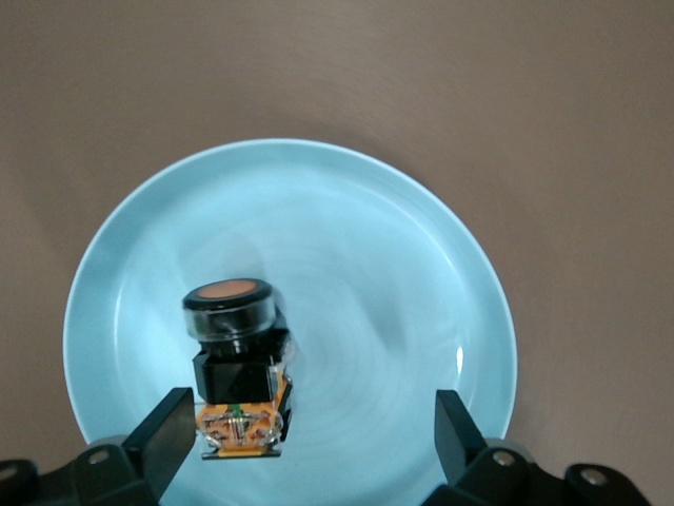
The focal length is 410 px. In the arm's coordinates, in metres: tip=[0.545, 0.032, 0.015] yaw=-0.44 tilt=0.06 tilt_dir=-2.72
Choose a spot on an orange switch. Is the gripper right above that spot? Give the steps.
Orange switch: at (234, 359)
Going straight down, the gripper lands at: (319, 390)
Gap right in the picture ≈ -0.029 m
Gap up in the picture ≈ 0.025 m
Picture right, in the arm's axes = (cos(yaw), sin(yaw)) = (cos(-0.44), sin(-0.44)) = (0.905, -0.426)
Picture up, in the arm's axes = (-sin(yaw), cos(yaw)) = (0.426, 0.905)
Move = gap right * picture right + gap up * picture up = -0.029 * (0.905, -0.426) + 0.025 * (0.426, 0.905) = (-0.016, 0.035) m
Target = tip + move = (0.545, 0.032) + (-0.016, 0.035) = (0.529, 0.067) m
Length of the move = sqrt((-0.016)^2 + 0.035^2) = 0.038 m
Lined up (within 0.02 m)? 0.038 >= 0.02, so no
